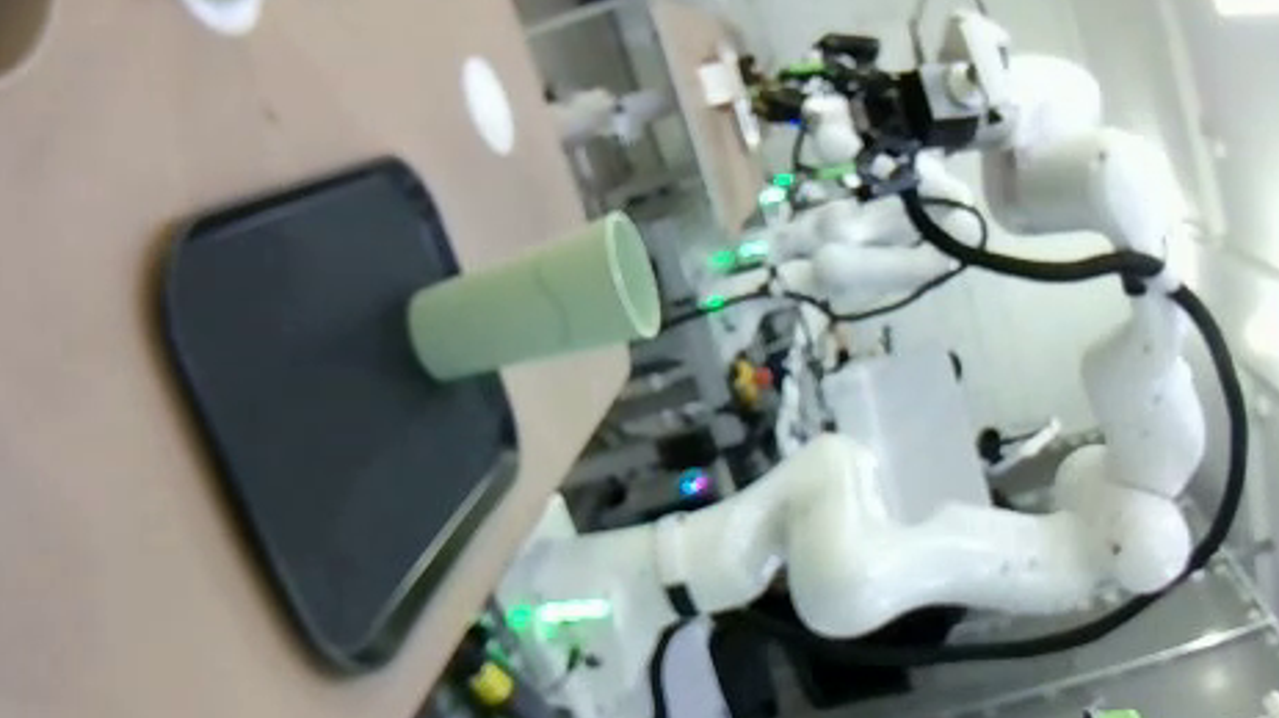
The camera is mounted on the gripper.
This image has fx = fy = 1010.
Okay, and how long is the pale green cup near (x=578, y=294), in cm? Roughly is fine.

18 cm

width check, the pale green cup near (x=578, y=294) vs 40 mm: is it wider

yes

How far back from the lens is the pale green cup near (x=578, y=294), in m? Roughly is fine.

0.64 m

